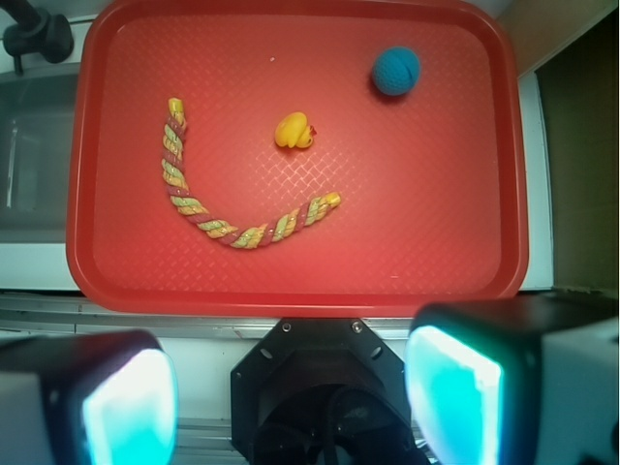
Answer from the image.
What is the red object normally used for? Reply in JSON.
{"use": "carrying or holding items"}

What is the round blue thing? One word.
Ball

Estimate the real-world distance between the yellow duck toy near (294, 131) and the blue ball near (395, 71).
Close to 0.104 m.

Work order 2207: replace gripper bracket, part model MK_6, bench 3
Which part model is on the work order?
The part model on the work order is MK_6.

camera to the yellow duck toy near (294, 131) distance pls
Close to 0.274 m.

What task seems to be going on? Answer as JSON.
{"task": "picking up small objects with a gripper"}

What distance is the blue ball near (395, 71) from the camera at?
Estimated at 0.272 m.

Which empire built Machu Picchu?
The Inca Empire

